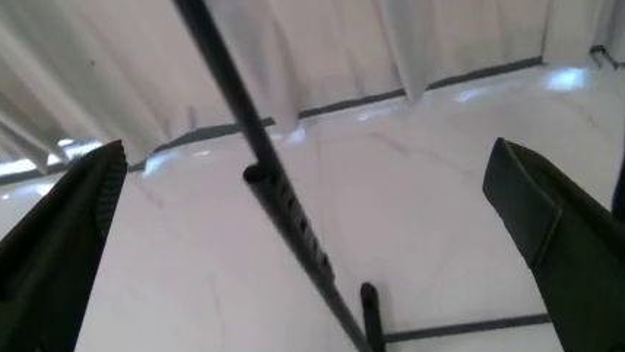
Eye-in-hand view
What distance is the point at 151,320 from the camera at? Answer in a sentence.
In camera coordinates, the point at 151,320 has a depth of 4.0 feet.

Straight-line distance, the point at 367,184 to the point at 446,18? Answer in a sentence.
Between the point at 367,184 and the point at 446,18, the distance is 1.6 feet.

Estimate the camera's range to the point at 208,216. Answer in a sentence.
The point at 208,216 sits 4.5 feet from the camera.

